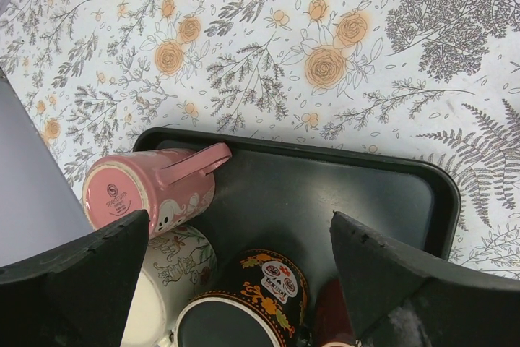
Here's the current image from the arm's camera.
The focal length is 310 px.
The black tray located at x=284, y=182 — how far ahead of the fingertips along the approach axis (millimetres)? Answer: 130mm.
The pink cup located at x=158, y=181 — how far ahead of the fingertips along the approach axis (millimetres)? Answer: 90mm.
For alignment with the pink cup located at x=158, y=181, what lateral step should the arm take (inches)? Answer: 2.8in left.
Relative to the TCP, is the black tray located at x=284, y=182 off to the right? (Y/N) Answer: Y.
